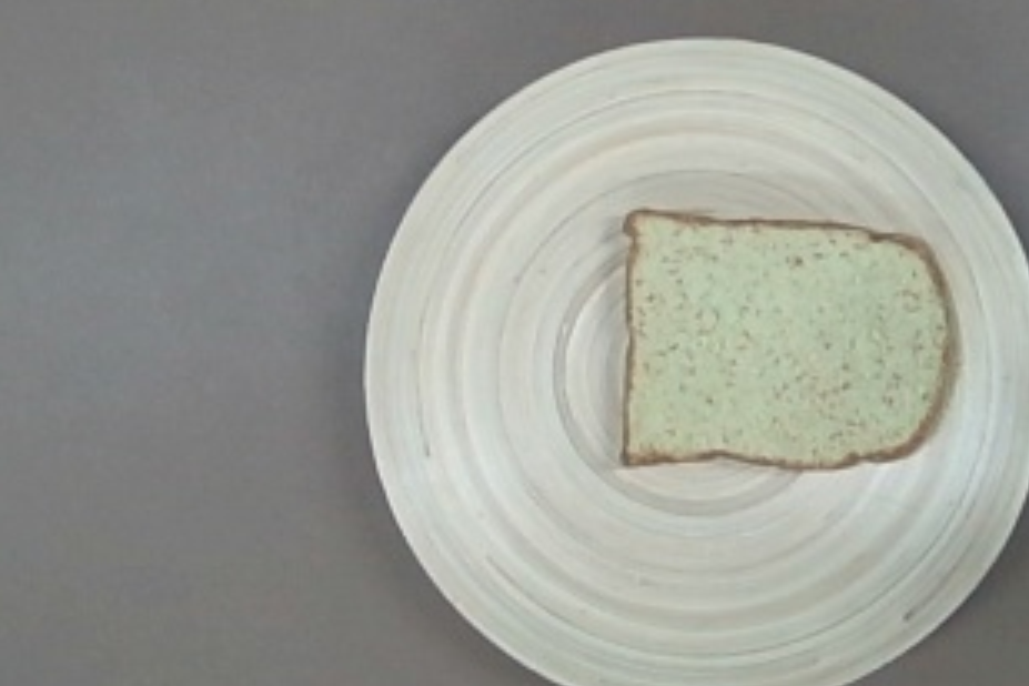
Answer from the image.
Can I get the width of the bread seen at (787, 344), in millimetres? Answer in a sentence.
The bread seen at (787, 344) is approximately 145 mm in width.

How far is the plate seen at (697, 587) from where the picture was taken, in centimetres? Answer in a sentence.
The plate seen at (697, 587) sits 59.7 cm from the camera.

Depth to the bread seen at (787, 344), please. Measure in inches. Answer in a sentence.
From the viewpoint of this photo, the bread seen at (787, 344) is 22.8 in away.

